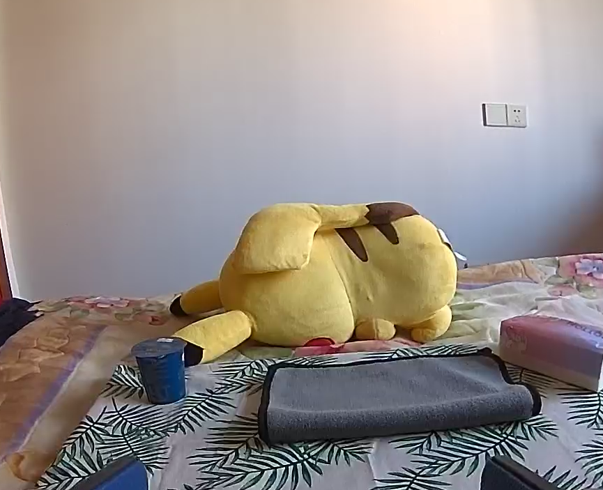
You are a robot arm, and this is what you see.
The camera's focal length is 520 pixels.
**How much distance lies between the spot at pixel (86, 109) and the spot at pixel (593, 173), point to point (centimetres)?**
Measured point to point, the spot at pixel (86, 109) and the spot at pixel (593, 173) are 194.0 centimetres apart.

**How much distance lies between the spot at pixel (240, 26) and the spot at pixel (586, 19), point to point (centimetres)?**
Measured point to point, the spot at pixel (240, 26) and the spot at pixel (586, 19) are 133.4 centimetres apart.

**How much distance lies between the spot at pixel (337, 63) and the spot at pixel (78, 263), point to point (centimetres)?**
Measured point to point, the spot at pixel (337, 63) and the spot at pixel (78, 263) are 121.0 centimetres apart.

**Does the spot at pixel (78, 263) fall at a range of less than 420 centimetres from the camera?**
Yes.

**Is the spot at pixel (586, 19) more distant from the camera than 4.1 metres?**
No.

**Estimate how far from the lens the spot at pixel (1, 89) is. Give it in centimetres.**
The spot at pixel (1, 89) has a depth from the camera of 174.9 centimetres.

